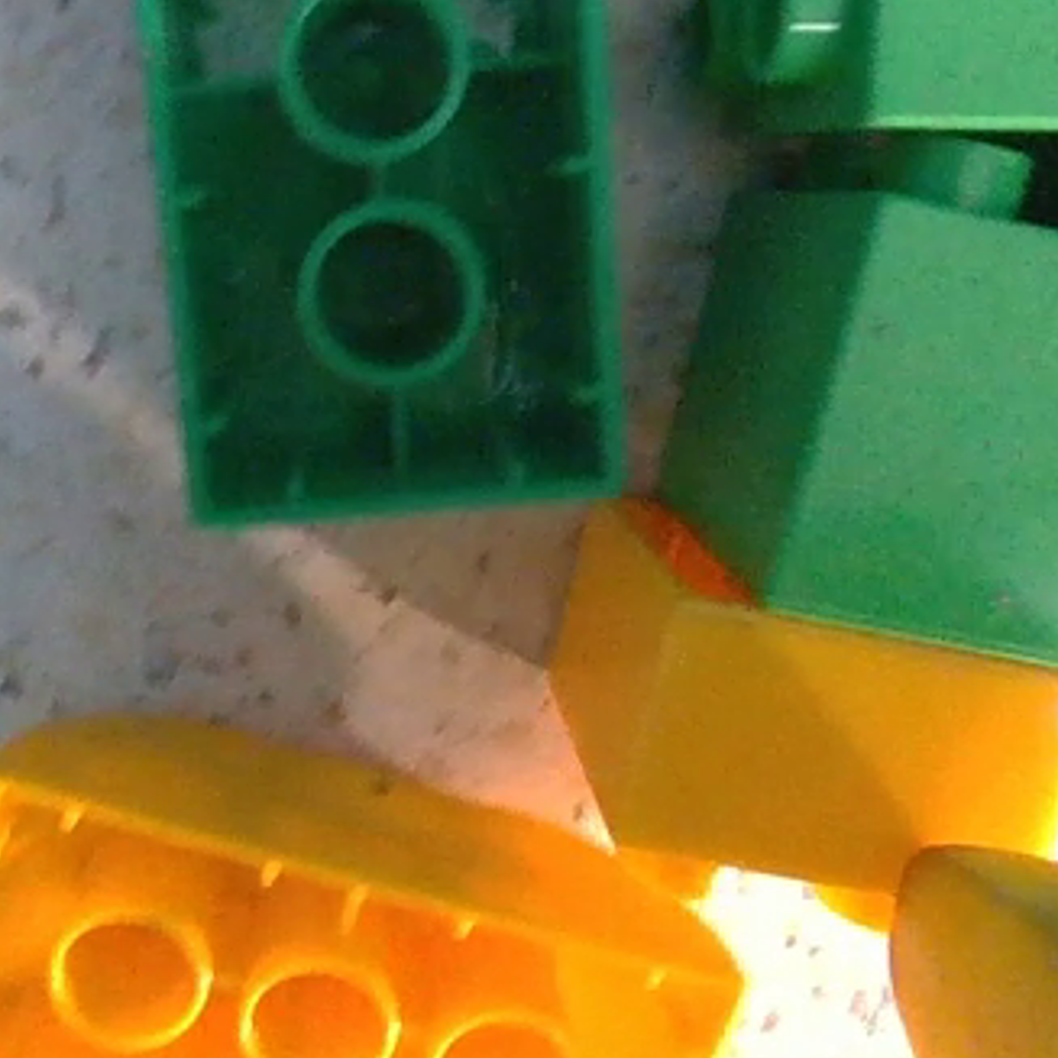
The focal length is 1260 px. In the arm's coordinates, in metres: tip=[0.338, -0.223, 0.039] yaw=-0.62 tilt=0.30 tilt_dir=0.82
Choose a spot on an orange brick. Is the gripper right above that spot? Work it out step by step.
Orange brick: pixel (315, 981)
Spot straight below the gripper: (376, 853)
Gap right in the image ≈ -0.005 m
Gap up in the image ≈ -0.012 m
Image right, in the arm's axes = (cos(yaw), sin(yaw)) = (cos(-0.62), sin(-0.62)) = (0.814, -0.581)
Image up, in the arm's axes = (-sin(yaw), cos(yaw)) = (0.581, 0.814)
Move = gap right × image right + gap up × image up = -0.005 × (0.814, -0.581) + (-0.012) × (0.581, 0.814) = (-0.011, -0.007) m
Target = tip + move = (0.338, -0.223) + (-0.011, -0.007) = (0.327, -0.230) m
Length of the move = √((-0.011)² + (-0.007)²) = 0.013 m
Lined up (within 0.02 m)? 0.013 < 0.02, so yes
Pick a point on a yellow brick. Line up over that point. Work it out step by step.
Yellow brick: pixel (800, 723)
Spot straight below the gripper: (376, 853)
Gap right in the image ≈ 0.030 m
Gap up in the image ≈ 0.015 m
Image right, in the arm's axes = (cos(yaw), sin(yaw)) = (cos(-0.62), sin(-0.62)) = (0.814, -0.581)
Image up, in the arm's axes = (-sin(yaw), cos(yaw)) = (0.581, 0.814)
Move = gap right × image right + gap up × image up = 0.030 × (0.814, -0.581) + 0.015 × (0.581, 0.814) = (0.033, -0.005) m
Target = tip + move = (0.338, -0.223) + (0.033, -0.005) = (0.371, -0.228) m
Length of the move = √(0.033² + (-0.005)²) = 0.033 m
Lined up to begin with (within 0.02 m)? 0.033 ≥ 0.02, so no
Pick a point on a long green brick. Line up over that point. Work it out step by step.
Long green brick: pixel (370, 92)
Spot straight below the gripper: (376, 853)
Gap right in the image ≈ 0.001 m
Gap up in the image ≈ 0.059 m
Image right, in the arm's axes = (cos(yaw), sin(yaw)) = (cos(-0.62), sin(-0.62)) = (0.814, -0.581)
Image up, in the arm's axes = (-sin(yaw), cos(yaw)) = (0.581, 0.814)
Move = gap right × image right + gap up × image up = 0.001 × (0.814, -0.581) + 0.059 × (0.581, 0.814) = (0.035, 0.047) m
Target = tip + move = (0.338, -0.223) + (0.035, 0.047) = (0.373, -0.176) m
Length of the move = √(0.035² + 0.047²) = 0.059 m
Lined up to begin with (within 0.02 m)? 0.059 ≥ 0.02, so no
